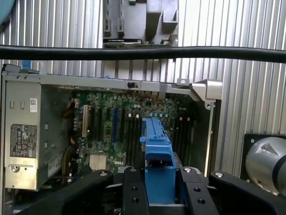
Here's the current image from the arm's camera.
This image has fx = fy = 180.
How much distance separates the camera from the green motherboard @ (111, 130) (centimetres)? Approx. 48.5 centimetres
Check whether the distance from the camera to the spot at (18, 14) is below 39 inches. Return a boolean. True
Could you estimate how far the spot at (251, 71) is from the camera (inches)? Approx. 19.4 inches
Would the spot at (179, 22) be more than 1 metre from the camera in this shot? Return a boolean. False
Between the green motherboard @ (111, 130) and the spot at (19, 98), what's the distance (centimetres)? Approx. 23.0 centimetres
